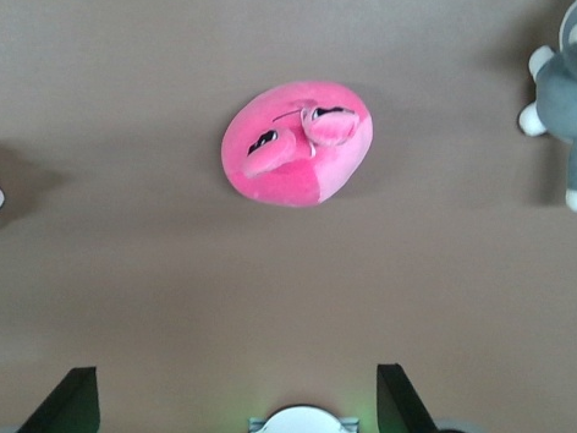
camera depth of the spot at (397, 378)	14 centimetres
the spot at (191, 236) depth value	71 centimetres
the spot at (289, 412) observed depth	79 centimetres
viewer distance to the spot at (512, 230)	69 centimetres
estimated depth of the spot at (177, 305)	74 centimetres
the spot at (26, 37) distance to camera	62 centimetres
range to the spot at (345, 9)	60 centimetres
